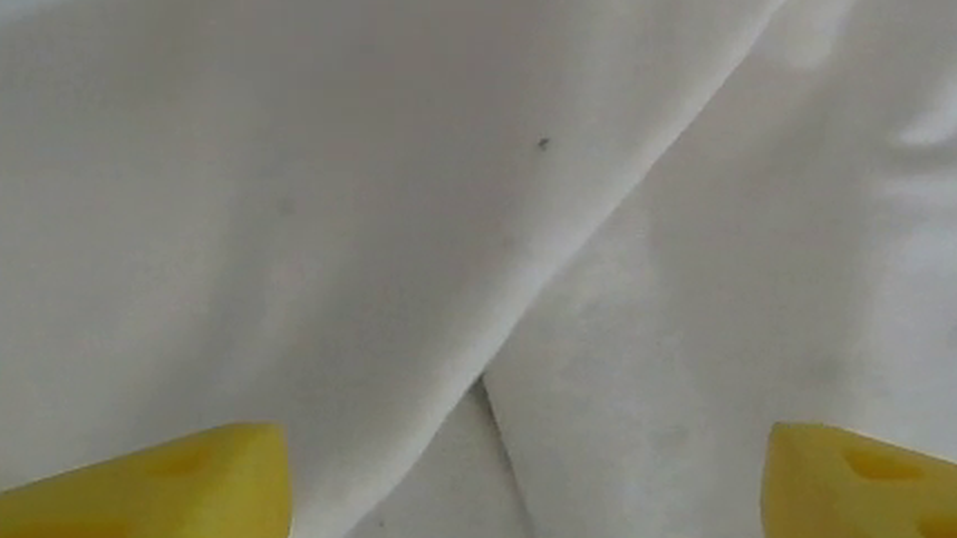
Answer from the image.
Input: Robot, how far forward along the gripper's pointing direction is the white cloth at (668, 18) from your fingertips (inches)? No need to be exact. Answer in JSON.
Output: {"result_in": 3}
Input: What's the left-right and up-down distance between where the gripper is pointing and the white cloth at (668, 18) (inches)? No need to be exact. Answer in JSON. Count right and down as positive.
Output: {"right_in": 1, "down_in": -1}
